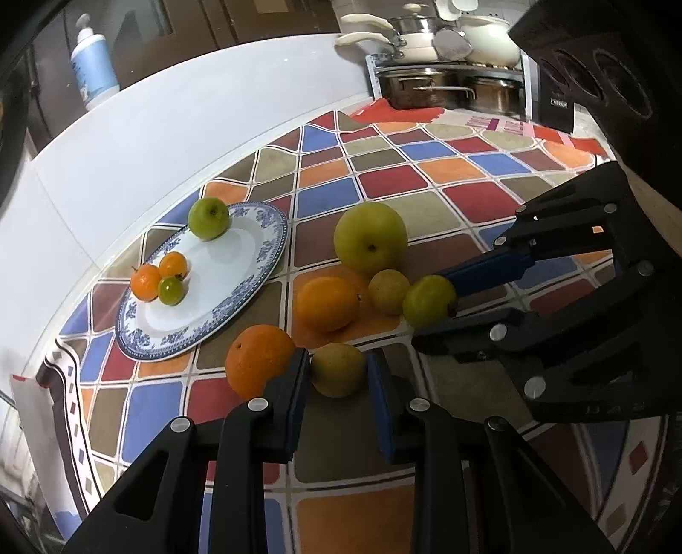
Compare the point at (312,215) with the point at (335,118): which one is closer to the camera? the point at (312,215)
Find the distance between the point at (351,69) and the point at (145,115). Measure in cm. ~50.6 centimeters
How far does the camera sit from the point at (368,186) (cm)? ~27.2 centimeters
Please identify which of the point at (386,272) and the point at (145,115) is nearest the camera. the point at (386,272)
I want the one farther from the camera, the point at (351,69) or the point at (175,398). the point at (351,69)
